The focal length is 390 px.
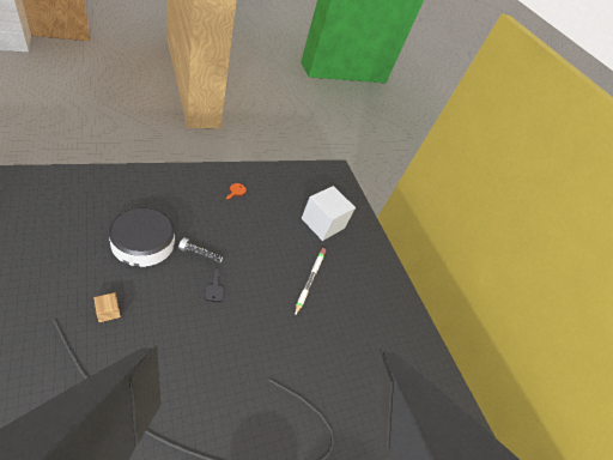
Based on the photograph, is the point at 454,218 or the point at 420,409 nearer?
the point at 420,409

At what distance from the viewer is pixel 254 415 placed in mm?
460

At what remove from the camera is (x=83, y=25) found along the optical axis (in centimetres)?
182.9

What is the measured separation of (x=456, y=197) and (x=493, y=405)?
0.41 metres

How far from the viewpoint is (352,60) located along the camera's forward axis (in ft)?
7.34

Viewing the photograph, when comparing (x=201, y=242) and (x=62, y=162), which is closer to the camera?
(x=201, y=242)

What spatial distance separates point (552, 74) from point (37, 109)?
5.613ft

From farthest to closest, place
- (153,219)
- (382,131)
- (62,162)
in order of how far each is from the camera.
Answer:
(382,131)
(62,162)
(153,219)

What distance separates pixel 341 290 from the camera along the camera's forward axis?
23.91 inches

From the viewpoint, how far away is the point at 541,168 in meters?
0.63

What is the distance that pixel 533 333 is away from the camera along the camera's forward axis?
0.67m

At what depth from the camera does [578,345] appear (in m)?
0.60

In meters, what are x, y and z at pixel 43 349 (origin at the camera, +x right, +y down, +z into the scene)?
(-0.301, 0.136, 0.445)

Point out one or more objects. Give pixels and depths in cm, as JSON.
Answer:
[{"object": "pencil", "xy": [310, 280], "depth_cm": 59.3}, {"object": "cube", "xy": [107, 307], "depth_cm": 47.0}, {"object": "can", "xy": [141, 237], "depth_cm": 53.1}, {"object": "key", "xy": [214, 290], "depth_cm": 54.5}, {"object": "bolt", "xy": [194, 248], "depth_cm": 56.8}, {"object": "block", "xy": [327, 212], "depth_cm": 62.7}]

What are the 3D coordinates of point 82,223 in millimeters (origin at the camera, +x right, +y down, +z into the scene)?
(-324, -9, 561)

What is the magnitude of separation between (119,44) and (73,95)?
483mm

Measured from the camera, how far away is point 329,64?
2.21m

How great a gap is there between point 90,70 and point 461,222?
1758mm
